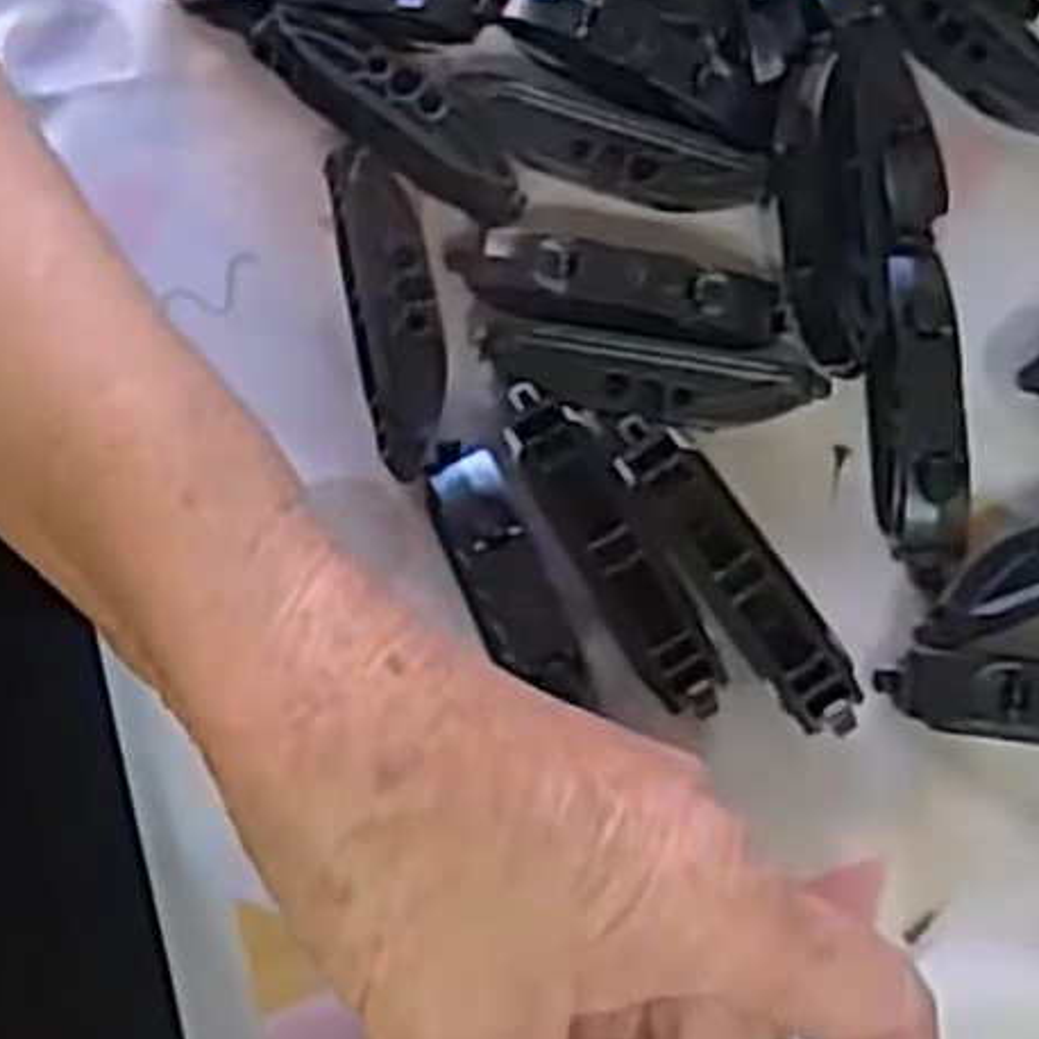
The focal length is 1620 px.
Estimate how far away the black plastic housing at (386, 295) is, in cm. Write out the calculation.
Edges: (348, 144), (416, 484)
True size: about 8.4 cm
Size in pixels = sqrt((416 - 348)^2 + (484 - 144)^2) = 347 px
Distance = focal length * true size / size in pixels = 1620 * 8.4 / 347 = 39.2 cm
